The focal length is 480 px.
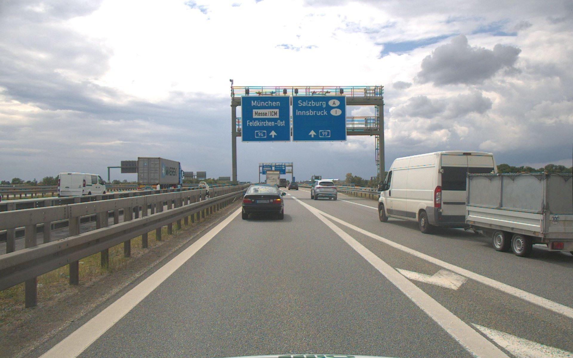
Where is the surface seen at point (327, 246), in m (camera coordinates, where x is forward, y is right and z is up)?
(11.34, 0.86, -1.58)

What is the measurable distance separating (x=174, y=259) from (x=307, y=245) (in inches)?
135

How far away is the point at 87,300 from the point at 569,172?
8594mm

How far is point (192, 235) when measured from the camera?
1384cm

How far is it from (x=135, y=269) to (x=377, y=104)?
138 ft

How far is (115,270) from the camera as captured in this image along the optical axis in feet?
27.1

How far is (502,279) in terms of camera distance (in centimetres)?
768

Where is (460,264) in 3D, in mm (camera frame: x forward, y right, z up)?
(9089, 3192, -1588)

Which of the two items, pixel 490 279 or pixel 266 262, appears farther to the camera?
pixel 266 262

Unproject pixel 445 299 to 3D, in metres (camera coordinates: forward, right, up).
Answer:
(6.29, 2.01, -1.53)

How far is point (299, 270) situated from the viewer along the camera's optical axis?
8.16 meters

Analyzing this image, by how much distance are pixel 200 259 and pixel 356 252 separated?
3.32 meters

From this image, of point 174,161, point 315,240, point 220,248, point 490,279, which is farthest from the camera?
point 174,161

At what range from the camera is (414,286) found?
7057 millimetres

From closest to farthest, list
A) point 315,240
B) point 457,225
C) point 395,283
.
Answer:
point 395,283
point 315,240
point 457,225

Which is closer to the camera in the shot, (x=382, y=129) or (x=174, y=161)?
(x=382, y=129)

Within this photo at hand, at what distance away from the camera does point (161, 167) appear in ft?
179

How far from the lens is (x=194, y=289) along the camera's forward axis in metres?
6.69

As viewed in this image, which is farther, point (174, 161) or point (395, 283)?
point (174, 161)

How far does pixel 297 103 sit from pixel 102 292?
41.1 metres

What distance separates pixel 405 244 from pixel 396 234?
2426 millimetres

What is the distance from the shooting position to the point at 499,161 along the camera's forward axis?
45.6ft

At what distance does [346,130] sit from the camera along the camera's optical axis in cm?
4710
